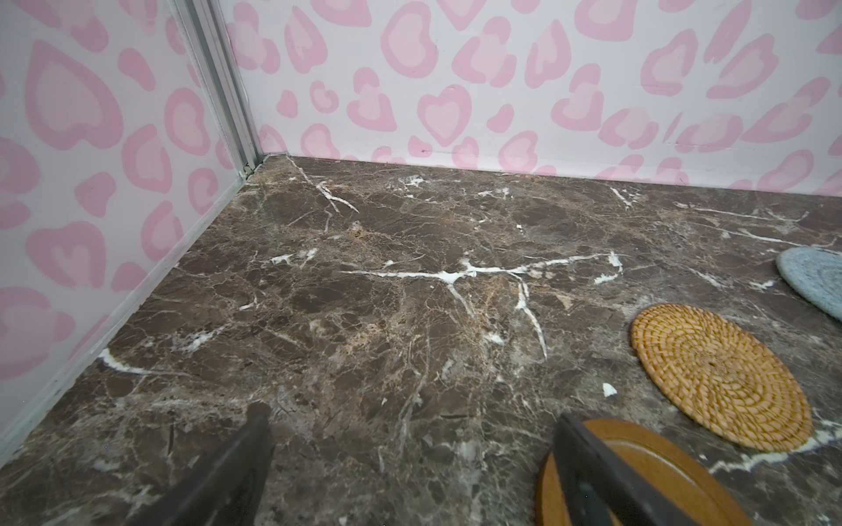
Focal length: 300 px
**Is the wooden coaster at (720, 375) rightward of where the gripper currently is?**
yes

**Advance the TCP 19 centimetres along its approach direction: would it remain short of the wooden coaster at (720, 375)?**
no

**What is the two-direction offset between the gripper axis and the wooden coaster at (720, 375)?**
right by 22.6 centimetres / down by 7.5 centimetres

